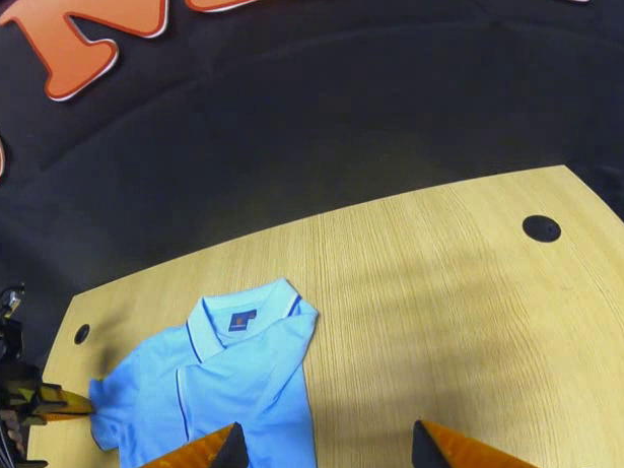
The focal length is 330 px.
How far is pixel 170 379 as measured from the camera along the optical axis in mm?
372

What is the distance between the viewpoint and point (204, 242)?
1.864 ft

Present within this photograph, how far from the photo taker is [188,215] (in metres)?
0.502

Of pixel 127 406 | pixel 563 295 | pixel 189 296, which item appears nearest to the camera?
pixel 563 295

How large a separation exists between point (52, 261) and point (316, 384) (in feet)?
2.024

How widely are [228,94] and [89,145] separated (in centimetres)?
20.3

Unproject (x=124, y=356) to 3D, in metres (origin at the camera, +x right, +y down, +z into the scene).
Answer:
(-0.319, 0.216, 0.444)

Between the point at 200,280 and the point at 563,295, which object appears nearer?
the point at 563,295

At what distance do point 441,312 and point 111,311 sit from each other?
1.991ft

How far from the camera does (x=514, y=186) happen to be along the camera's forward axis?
447 mm

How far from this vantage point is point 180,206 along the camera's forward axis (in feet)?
1.579

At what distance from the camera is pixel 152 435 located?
0.311m

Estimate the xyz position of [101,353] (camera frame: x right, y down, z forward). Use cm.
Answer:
(-39.2, 22.8, 47.2)

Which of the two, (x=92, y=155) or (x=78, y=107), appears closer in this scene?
(x=78, y=107)

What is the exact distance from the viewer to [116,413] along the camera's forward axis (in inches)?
13.94

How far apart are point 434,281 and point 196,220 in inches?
14.91

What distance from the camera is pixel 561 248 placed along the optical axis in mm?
330

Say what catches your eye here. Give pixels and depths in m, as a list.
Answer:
- black booth wall [328, 120]: 0.379 m
